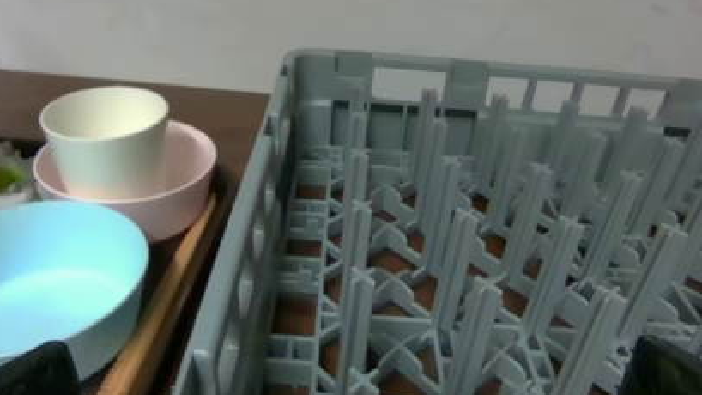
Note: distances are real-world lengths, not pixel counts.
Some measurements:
the spot at pixel (43, 359) ↔ the spot at pixel (314, 0) distance - 51.0 centimetres
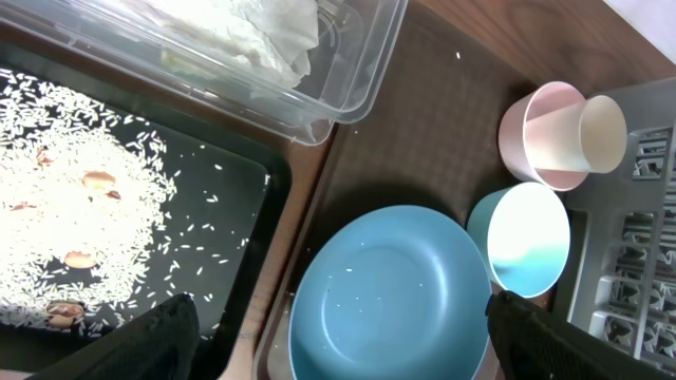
the spot at pixel (94, 282) ↔ the spot at pixel (642, 356) distance - 49.6 centimetres
